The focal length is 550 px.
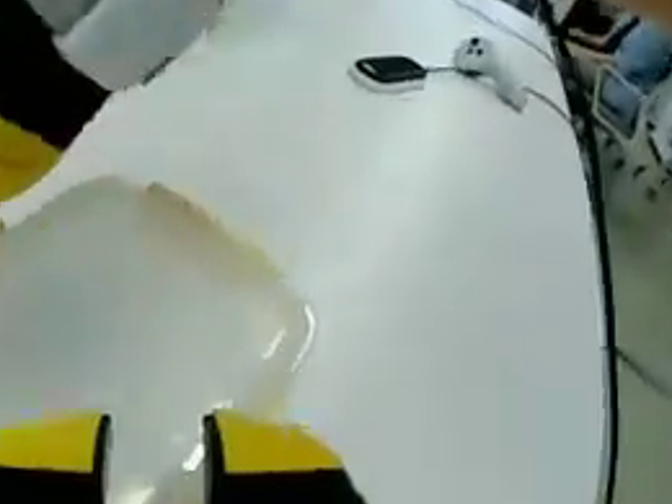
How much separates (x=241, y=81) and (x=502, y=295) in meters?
0.277

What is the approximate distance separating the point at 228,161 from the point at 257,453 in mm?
283

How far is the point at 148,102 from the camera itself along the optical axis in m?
0.372

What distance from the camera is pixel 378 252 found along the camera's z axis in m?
0.358

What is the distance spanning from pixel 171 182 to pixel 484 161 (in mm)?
325

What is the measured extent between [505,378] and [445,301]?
0.065 m

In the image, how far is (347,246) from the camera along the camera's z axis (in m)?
0.349

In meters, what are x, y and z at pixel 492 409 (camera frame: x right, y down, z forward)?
(0.095, 0.091, 0.300)

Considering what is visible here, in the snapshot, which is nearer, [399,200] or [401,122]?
[399,200]

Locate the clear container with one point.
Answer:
(37,345)

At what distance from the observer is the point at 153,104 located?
0.373 metres

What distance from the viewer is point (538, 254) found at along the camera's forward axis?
17.38 inches

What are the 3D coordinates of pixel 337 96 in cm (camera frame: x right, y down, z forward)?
(0.4, -14.3, 50.0)

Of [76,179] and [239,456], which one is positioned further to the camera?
[76,179]

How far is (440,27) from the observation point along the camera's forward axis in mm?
860

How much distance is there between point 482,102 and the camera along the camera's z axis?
654mm

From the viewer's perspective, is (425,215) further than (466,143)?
No

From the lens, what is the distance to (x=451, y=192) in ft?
1.489
